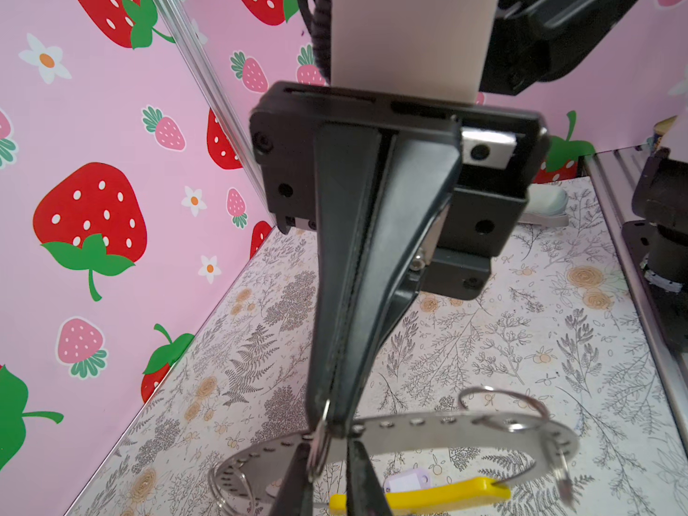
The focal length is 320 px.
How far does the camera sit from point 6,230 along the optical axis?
17.31 inches

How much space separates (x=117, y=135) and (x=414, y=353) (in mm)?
638

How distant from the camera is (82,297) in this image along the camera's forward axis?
511mm

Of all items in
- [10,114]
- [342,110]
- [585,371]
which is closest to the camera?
[342,110]

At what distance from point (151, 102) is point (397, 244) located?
29.78 inches

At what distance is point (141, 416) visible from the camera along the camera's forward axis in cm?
53.2

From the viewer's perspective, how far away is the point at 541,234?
516 mm

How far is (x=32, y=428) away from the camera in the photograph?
17.20 inches

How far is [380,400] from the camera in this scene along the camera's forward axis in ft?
1.315

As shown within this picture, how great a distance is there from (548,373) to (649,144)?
0.477 metres

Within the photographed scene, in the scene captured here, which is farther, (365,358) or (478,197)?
(478,197)

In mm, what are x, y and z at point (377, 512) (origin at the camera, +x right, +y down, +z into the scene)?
(7, 52, 67)

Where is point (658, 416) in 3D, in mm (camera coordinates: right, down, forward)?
(294, 139, 297)

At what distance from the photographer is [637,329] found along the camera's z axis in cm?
36.0

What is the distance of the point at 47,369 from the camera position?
461mm

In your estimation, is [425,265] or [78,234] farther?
[78,234]

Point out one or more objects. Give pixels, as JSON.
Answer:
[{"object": "keyring", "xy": [422, 431]}]

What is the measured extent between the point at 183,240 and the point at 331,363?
0.707 meters
